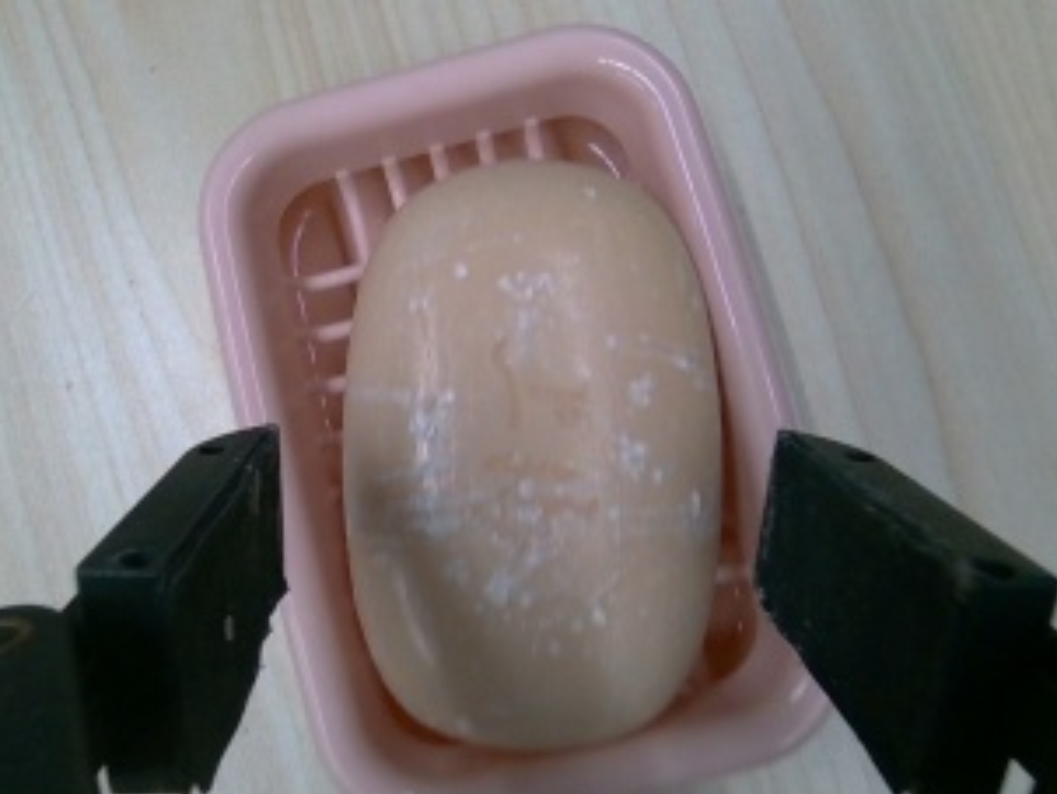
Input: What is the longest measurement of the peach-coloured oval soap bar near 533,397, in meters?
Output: 0.086 m
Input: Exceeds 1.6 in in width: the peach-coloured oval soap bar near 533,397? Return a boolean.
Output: true
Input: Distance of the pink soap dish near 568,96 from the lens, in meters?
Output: 0.124 m
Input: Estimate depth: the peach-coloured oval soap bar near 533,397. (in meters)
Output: 0.105 m
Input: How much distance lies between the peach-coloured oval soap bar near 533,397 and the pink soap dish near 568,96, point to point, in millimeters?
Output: 54 mm
